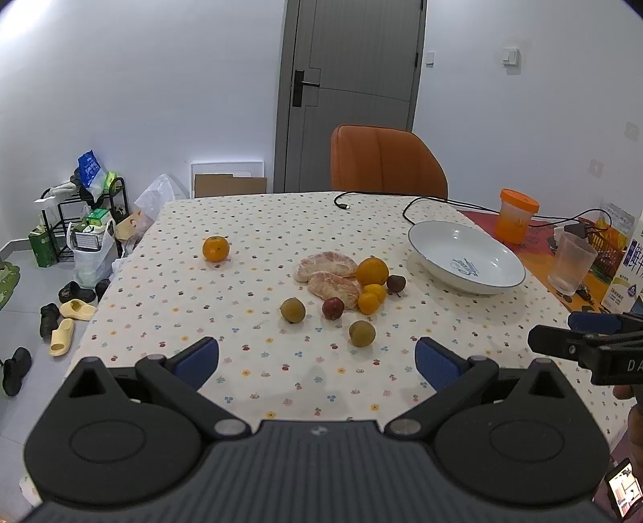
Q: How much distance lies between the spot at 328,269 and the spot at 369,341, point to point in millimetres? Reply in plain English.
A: Estimated: 134 mm.
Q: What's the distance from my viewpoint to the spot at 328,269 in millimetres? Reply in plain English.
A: It's about 402 mm away.
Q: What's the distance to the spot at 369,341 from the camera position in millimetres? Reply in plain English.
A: It's roughly 296 mm from the lens.
